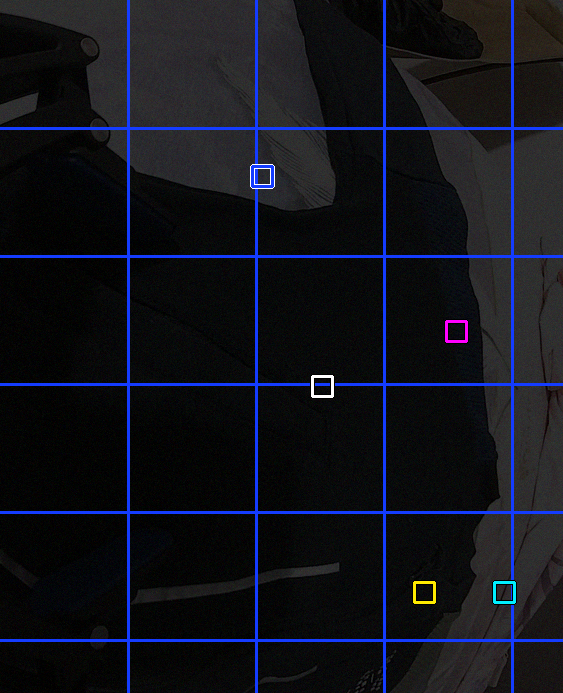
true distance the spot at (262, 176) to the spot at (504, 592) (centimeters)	61.0
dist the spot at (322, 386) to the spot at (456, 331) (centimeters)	14.1
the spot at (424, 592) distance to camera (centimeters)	17.8
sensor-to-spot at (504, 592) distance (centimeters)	34.7
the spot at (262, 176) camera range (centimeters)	14.9
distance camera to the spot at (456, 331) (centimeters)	22.3
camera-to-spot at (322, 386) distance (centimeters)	13.7
